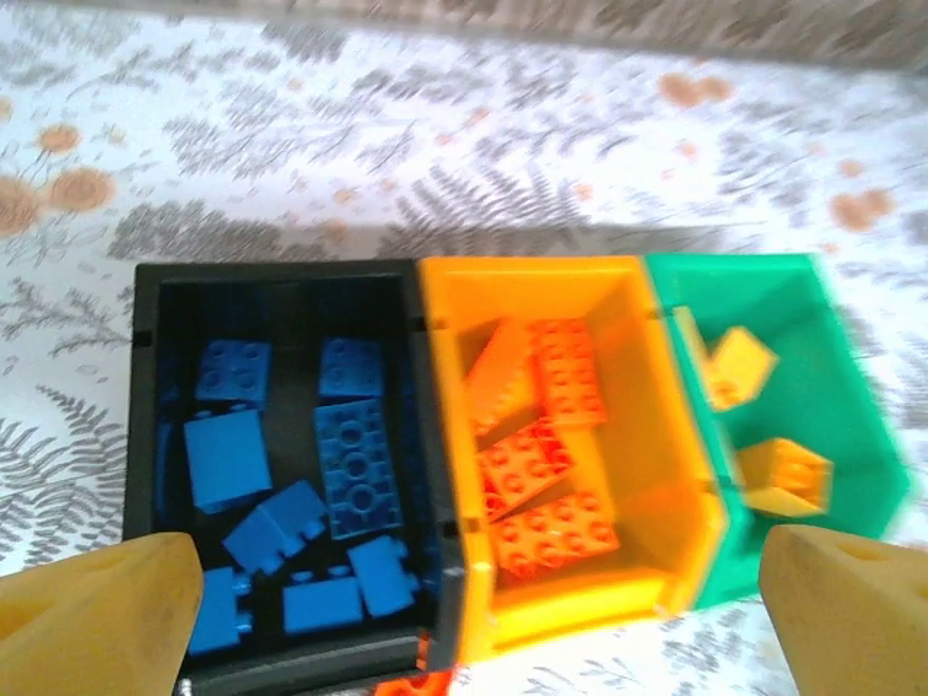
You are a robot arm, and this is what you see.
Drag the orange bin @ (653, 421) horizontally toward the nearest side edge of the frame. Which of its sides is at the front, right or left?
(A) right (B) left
A
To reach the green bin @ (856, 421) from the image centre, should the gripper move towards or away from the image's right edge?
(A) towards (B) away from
A
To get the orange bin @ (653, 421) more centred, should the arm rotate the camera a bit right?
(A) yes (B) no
A
